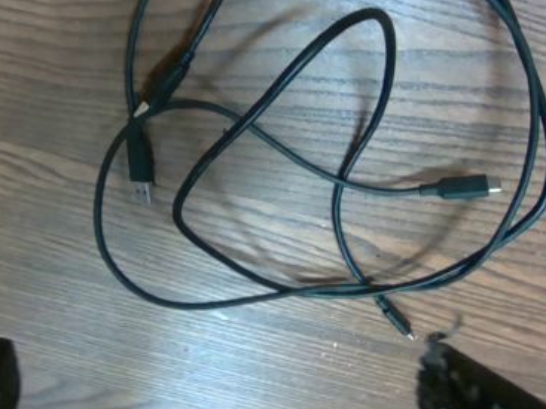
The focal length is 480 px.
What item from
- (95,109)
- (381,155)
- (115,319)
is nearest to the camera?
(95,109)

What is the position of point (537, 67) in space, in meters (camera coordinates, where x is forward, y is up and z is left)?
(0.278, 0.075, -0.144)

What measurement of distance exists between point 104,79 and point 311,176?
131 mm

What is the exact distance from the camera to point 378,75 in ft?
0.892

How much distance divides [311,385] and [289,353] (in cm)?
3.2

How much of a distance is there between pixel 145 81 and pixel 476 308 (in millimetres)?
254

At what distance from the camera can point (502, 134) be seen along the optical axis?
0.949 ft

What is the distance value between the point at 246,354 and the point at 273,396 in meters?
0.040

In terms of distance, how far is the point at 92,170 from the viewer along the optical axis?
0.909 feet

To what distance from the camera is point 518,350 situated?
13.51 inches

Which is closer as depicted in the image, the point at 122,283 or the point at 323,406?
the point at 122,283

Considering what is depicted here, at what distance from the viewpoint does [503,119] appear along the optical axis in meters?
0.286

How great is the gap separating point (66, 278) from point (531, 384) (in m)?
0.325

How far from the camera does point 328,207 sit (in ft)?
0.974

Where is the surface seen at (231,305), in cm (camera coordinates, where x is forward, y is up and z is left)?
(31.6, -6.6, 2.8)

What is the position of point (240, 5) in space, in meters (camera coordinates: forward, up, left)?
(0.253, 0.106, 0.018)

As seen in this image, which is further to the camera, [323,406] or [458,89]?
[323,406]

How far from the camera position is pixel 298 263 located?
1.014 ft

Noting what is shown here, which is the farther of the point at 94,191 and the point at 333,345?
the point at 333,345

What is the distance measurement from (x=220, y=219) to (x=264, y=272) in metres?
0.046

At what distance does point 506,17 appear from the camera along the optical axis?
0.855 ft

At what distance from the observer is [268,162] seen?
0.284m

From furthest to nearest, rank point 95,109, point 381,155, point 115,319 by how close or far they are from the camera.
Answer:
point 115,319
point 381,155
point 95,109
